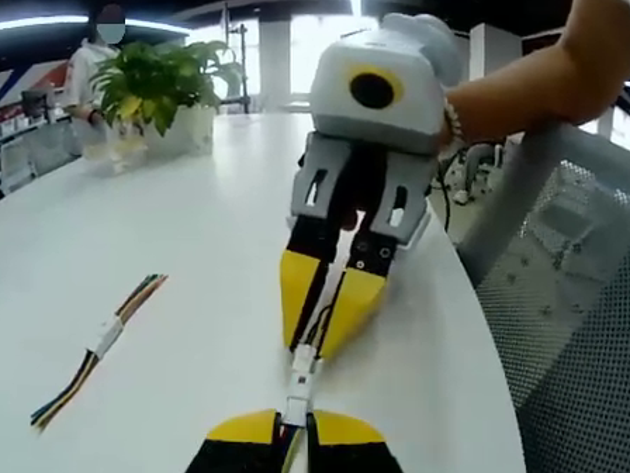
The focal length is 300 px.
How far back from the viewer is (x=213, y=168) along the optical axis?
0.536 metres

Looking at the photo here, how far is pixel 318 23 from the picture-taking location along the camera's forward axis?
4.112 meters

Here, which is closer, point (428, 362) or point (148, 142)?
point (428, 362)

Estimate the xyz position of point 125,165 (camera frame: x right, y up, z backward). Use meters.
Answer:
(-0.450, 0.186, -0.601)

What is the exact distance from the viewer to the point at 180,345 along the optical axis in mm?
162

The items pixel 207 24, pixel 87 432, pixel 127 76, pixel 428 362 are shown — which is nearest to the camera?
pixel 87 432

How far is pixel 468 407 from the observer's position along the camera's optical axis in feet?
0.424

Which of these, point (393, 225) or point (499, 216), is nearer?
point (393, 225)

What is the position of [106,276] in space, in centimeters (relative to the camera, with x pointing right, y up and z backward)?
(-18.9, -3.1, -22.0)

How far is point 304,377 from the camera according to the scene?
129mm

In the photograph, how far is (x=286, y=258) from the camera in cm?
15.2

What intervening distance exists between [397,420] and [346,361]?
0.155 ft

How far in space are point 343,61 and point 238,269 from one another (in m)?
0.176

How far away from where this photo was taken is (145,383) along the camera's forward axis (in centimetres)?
13.3

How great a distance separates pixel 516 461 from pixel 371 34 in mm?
248

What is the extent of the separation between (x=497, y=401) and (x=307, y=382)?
11.5 centimetres

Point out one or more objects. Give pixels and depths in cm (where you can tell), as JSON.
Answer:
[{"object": "white connectors", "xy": [300, 377], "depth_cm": 12.9}, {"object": "worktop", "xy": [21, 304]}]

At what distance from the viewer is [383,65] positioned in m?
0.129
